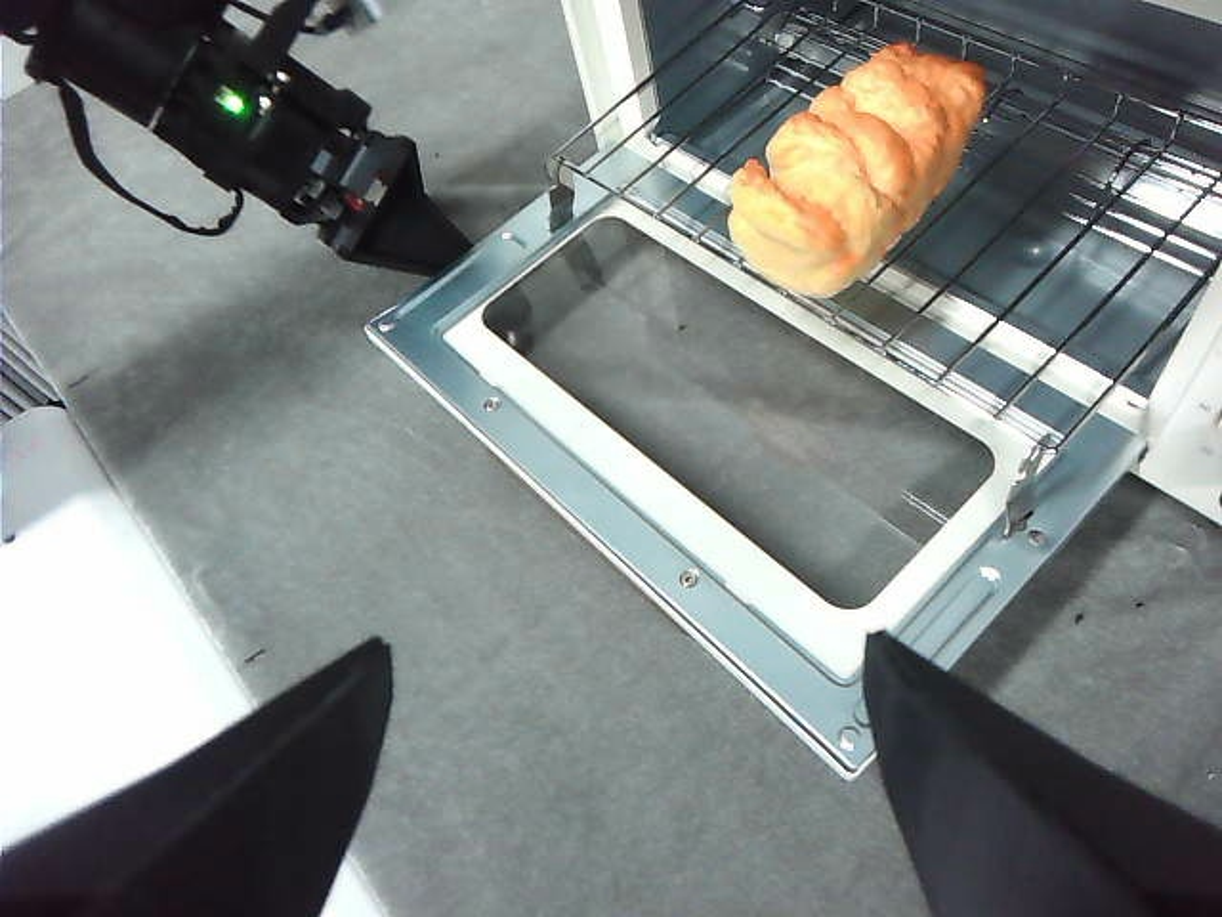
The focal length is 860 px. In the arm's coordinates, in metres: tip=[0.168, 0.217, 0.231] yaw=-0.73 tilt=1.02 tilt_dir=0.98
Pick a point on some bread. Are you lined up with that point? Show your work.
Bread: pixel (860, 163)
Going straight down, the gripper lands at: (761, 915)
Error right in the image ≈ 0.063 m
Error up in the image ≈ 0.208 m
Image right, in the arm's axes = (cos(yaw), sin(yaw)) = (cos(-0.73), sin(-0.73)) = (0.745, -0.667)
Image up, in the arm's axes = (-sin(yaw), cos(yaw)) = (0.667, 0.745)
Move = error right × image right + error up × image up = 0.063 × (0.745, -0.667) + 0.208 × (0.667, 0.745) = (0.186, 0.113) m
Goal = tip + move = (0.168, 0.217) + (0.186, 0.113) = (0.354, 0.330) m
Distance to move = √(0.186² + 0.113²) = 0.218 m
Lined up (within 0.02 m)? 0.218 ≥ 0.02, so no
